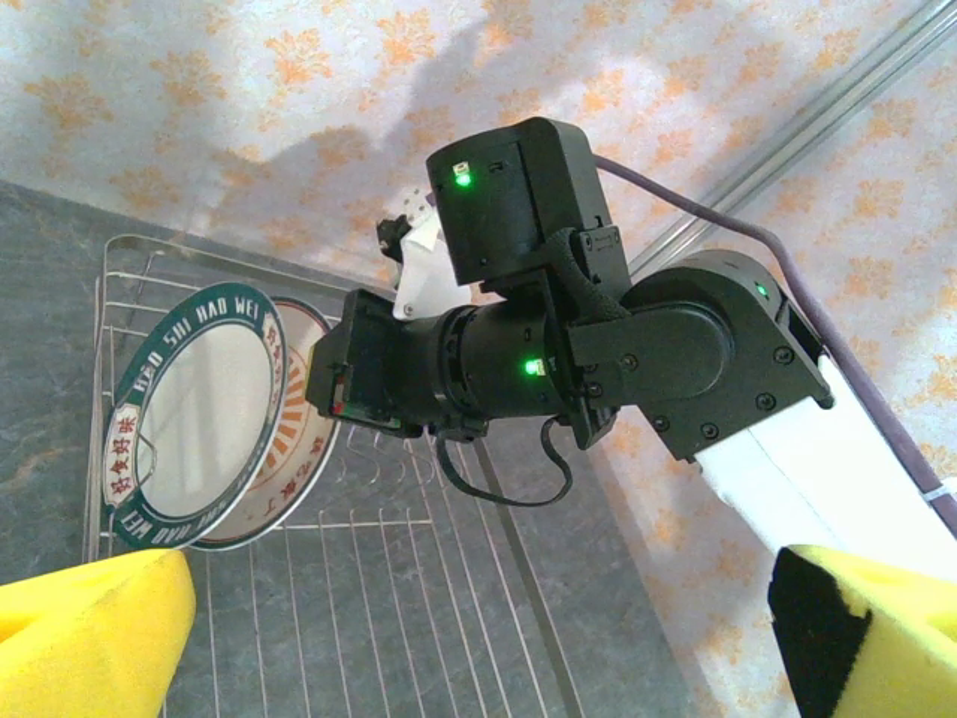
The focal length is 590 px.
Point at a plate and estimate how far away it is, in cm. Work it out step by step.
Position in the image: (301, 449)
Edges: (249, 541), (321, 316)
Apparent size = √((321 − 249)² + (541 − 316)²) = 236 px
Real size ≈ 14.9 cm
Distance = focal length × real size / apparent size = 590 × 14.9 / 236 = 37.2 cm
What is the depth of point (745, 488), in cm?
21.7
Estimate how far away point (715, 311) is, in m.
0.202
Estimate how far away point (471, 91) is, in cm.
57.7
